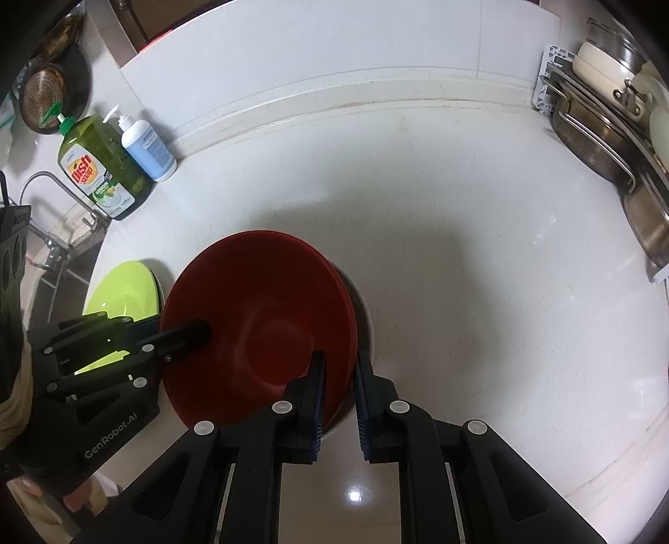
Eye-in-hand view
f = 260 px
Say which is more distant from the camera: the spot at (286, 167) or the spot at (140, 390). Return JSON.
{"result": "spot at (286, 167)"}
Say the depth of the spot at (222, 234). (Unit: metres) Return JSON.
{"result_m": 0.281}
how far away is the spot at (377, 196) from the spot at (286, 167)
(Unit: metres) Return JSON.
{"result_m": 0.135}
What's the distance between the spot at (371, 418) and the spot at (140, 390) (metres)? Return JSON.
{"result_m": 0.094}
What's the camera depth reading for the spot at (377, 196) (metres)? Return JSON.
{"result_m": 0.263}
